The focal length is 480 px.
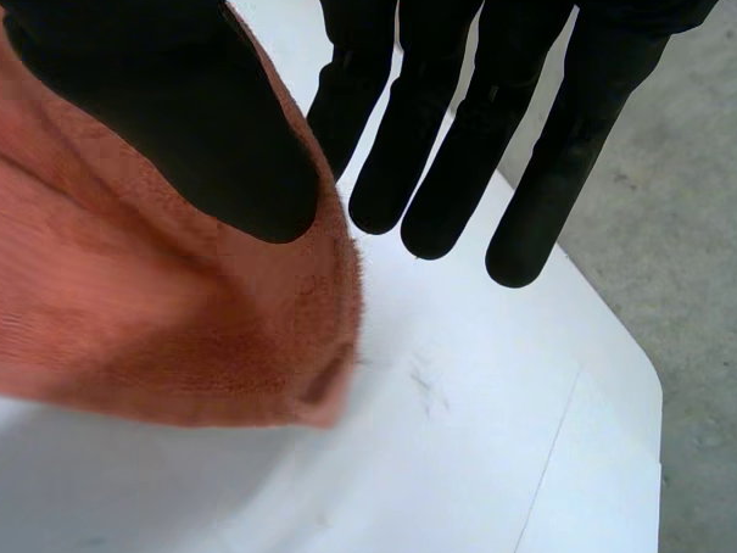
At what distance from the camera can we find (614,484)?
39.5 cm

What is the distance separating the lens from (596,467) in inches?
15.39

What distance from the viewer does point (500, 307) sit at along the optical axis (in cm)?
43.0

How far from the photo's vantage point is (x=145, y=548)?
0.176 metres

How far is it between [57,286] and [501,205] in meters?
0.476

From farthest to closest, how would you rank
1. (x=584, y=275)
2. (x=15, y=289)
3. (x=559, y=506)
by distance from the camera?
(x=584, y=275) → (x=559, y=506) → (x=15, y=289)

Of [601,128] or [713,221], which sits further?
[713,221]

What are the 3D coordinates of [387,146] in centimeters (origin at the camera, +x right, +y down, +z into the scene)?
(0.5, -3.6, 13.2)

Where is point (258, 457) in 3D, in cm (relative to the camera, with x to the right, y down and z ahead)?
(-5.0, 8.3, 22.1)

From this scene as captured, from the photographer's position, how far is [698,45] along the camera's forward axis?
48.1 cm

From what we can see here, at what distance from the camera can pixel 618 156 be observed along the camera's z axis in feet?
1.815

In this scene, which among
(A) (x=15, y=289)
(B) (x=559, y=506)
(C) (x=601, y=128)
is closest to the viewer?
(C) (x=601, y=128)

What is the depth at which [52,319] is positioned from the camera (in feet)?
0.632

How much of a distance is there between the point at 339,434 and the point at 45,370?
0.453ft

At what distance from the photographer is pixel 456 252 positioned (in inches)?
17.09

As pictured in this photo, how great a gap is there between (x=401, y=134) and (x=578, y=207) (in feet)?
1.744

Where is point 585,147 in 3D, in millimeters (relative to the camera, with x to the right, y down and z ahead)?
(54, -32, 118)

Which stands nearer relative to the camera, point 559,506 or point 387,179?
point 387,179

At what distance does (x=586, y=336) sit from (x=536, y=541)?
27.2cm

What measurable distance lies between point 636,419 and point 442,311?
275mm

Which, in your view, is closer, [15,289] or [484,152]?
[484,152]

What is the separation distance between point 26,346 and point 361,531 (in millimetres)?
168

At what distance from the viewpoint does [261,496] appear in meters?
0.212
